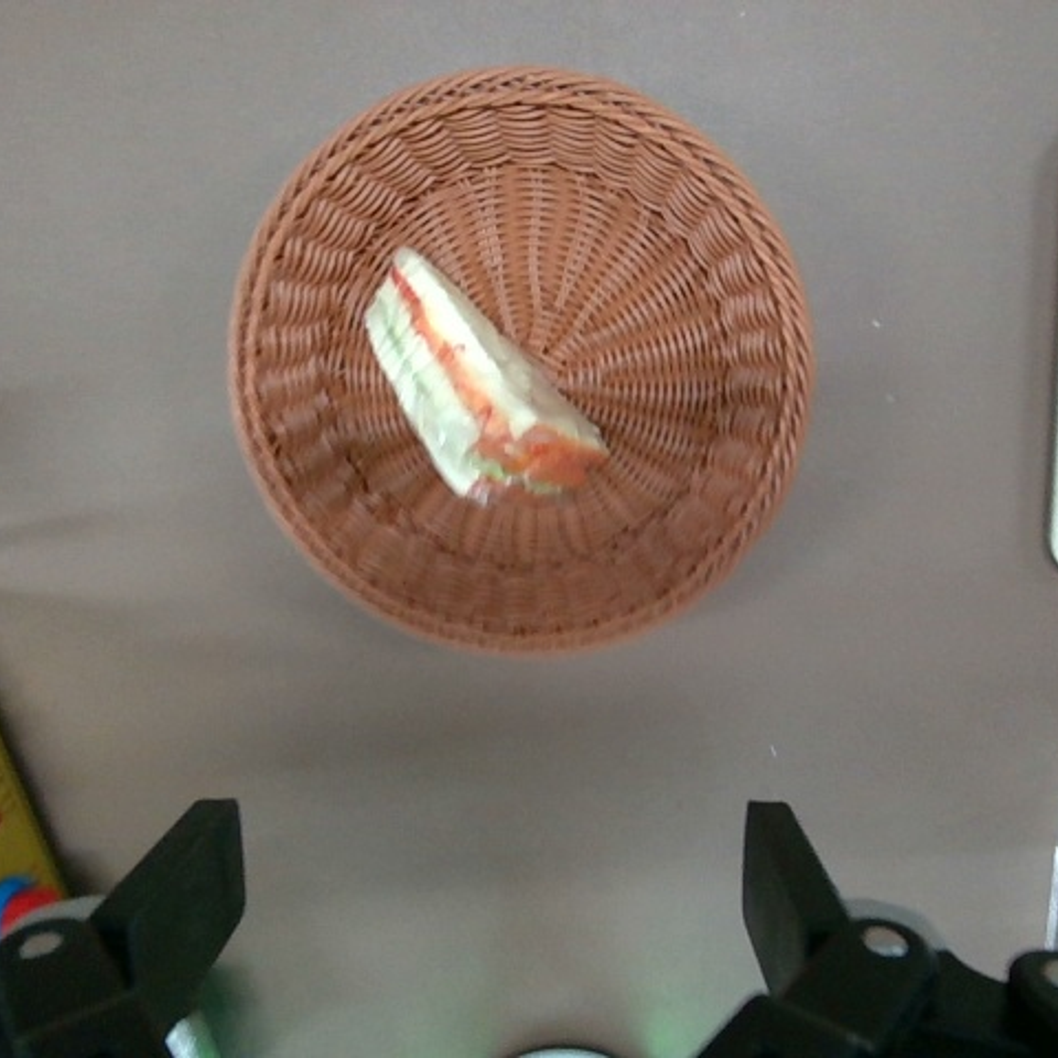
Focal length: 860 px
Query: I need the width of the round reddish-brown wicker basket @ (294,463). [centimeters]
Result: 28.9
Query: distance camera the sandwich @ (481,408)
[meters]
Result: 0.368
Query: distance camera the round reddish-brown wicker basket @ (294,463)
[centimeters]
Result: 45.6
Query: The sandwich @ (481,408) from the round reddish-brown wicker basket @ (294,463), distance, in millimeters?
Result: 141
